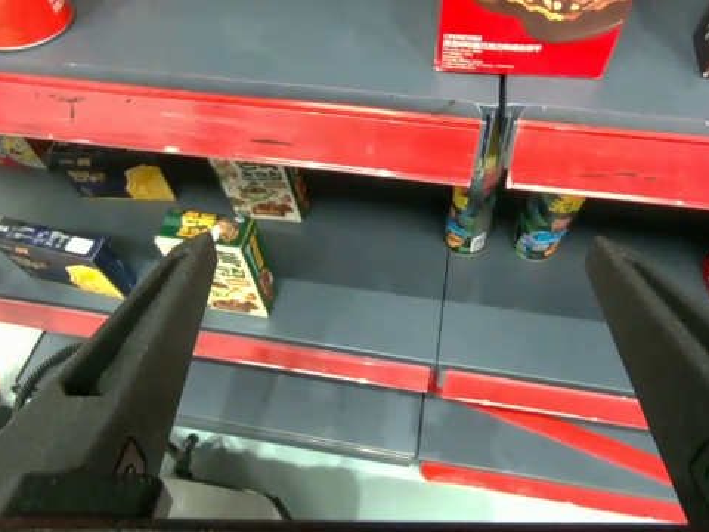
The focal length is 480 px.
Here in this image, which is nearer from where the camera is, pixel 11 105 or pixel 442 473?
pixel 11 105

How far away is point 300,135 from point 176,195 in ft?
1.87

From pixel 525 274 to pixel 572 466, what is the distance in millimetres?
495

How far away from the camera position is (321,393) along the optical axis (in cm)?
106.1

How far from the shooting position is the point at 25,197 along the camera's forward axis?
0.83 m

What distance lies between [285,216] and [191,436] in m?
0.64

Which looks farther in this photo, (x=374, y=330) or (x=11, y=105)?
(x=374, y=330)

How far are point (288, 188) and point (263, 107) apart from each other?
38.9 centimetres

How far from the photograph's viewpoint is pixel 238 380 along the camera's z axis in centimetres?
108.8

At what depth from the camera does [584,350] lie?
644 millimetres

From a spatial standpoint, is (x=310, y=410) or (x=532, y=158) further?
(x=310, y=410)

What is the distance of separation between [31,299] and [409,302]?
0.55 m

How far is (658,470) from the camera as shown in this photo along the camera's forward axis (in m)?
0.92

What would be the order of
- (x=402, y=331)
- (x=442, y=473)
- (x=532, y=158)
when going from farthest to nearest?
(x=442, y=473), (x=402, y=331), (x=532, y=158)

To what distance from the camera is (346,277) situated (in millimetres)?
712

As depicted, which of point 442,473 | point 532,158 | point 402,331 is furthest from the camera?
point 442,473

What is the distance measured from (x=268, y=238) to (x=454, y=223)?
285mm

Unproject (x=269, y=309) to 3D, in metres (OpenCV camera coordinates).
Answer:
(-0.117, 0.060, 0.672)

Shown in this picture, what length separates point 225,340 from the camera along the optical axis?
681 mm

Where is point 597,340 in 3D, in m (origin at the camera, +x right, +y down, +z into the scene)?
(0.331, 0.102, 0.650)

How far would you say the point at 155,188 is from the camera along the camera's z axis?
781mm

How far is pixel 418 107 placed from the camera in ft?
0.94

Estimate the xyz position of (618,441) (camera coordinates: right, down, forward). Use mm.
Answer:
(533, 354, 963)
